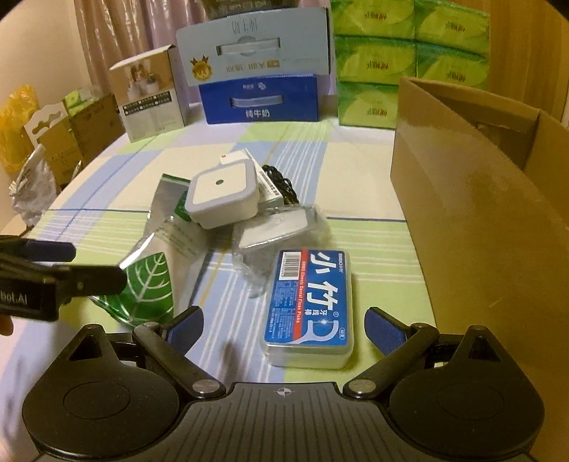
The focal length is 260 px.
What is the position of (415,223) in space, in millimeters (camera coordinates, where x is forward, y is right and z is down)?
(220, 119, -20)

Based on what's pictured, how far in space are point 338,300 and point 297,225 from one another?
0.066 meters

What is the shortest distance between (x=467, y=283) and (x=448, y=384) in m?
0.098

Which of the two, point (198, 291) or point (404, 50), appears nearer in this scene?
point (198, 291)

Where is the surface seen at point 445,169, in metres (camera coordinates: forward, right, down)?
(0.145, 0.105, -0.050)

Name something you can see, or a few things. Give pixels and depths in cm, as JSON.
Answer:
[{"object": "open cardboard box", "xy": [480, 213], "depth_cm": 10.7}, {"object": "green leaf", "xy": [157, 259], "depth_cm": 19.0}, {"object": "checked tablecloth", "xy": [107, 185], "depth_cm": 37.3}, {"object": "beige product box", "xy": [153, 96], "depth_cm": 42.8}, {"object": "white square night light", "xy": [222, 194], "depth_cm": 21.6}, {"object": "blue dental floss box", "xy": [309, 306], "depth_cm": 16.0}]

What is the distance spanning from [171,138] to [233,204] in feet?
1.170

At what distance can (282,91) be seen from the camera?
16.15 inches

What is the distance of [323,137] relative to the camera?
39.2 cm

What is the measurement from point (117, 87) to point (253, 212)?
0.457 m

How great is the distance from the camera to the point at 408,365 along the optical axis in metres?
0.065

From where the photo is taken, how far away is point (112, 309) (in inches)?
6.51

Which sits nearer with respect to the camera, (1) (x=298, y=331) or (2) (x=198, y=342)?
(1) (x=298, y=331)

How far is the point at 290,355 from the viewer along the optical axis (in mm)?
151

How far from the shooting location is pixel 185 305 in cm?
19.8

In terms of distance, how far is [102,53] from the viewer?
111.2 centimetres

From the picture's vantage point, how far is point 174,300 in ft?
0.618

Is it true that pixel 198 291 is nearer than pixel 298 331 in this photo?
No
